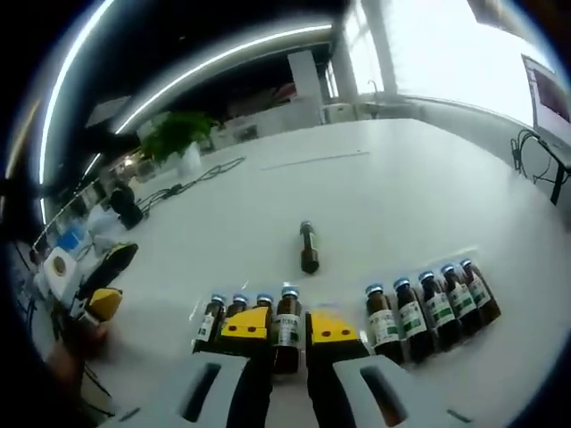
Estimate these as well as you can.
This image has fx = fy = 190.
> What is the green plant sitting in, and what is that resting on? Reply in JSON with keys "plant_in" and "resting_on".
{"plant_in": "white pot or vase", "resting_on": "white table"}
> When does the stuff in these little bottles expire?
I can't tell the expiry date from this photo.
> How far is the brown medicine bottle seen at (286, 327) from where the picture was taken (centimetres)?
~10.5 centimetres
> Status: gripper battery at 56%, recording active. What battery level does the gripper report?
56%
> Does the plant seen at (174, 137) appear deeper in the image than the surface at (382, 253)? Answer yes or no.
Yes
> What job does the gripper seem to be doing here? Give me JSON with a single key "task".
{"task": "picking up or arranging small bottles"}
